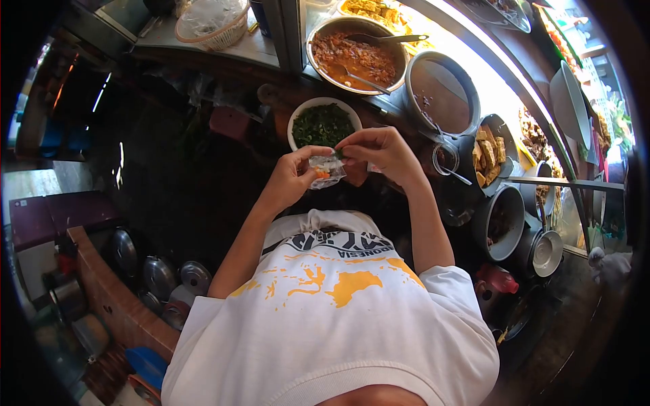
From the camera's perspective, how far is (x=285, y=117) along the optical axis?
470 millimetres

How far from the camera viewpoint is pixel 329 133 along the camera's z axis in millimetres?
442

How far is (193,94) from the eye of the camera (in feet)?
2.766

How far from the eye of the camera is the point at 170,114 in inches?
47.93

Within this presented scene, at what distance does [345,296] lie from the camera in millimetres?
197

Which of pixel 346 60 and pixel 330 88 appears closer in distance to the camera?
pixel 346 60

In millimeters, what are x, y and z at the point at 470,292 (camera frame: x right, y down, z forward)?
(243, 157, 254)

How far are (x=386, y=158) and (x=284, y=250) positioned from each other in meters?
0.189

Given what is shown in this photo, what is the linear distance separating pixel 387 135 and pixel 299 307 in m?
0.246

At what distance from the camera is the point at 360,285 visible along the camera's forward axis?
21.0cm

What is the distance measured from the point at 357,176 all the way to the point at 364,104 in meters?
0.186

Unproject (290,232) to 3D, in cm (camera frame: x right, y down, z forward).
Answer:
(-6.6, 6.9, 41.1)

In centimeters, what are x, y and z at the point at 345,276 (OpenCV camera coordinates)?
(2.6, 9.1, 22.8)

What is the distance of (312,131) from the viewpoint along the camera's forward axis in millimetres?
424

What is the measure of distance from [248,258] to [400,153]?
0.269m

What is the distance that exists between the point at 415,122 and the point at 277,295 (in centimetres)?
49.3

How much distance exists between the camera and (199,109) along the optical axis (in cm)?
116.1

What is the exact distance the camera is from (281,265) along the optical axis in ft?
0.762

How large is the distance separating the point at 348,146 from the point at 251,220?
18.3cm
